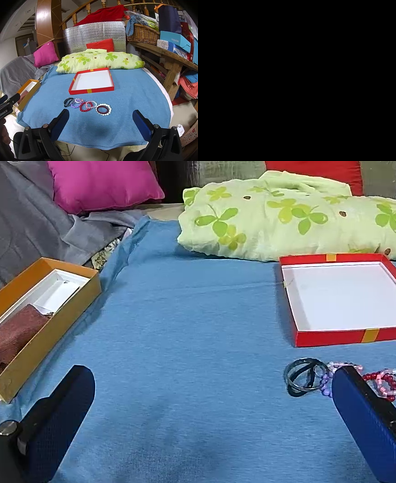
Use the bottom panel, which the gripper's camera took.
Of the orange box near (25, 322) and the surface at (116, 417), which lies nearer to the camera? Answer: The surface at (116, 417), it seems.
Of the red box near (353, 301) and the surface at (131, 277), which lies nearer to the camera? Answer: The red box near (353, 301), it seems.
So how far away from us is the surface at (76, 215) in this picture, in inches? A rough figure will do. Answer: Depth: 33 inches.
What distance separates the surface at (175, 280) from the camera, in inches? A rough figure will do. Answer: I'd estimate 25 inches.
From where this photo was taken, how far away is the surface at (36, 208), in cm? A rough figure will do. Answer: 73 centimeters, roughly.
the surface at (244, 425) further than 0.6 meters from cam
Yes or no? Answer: No.
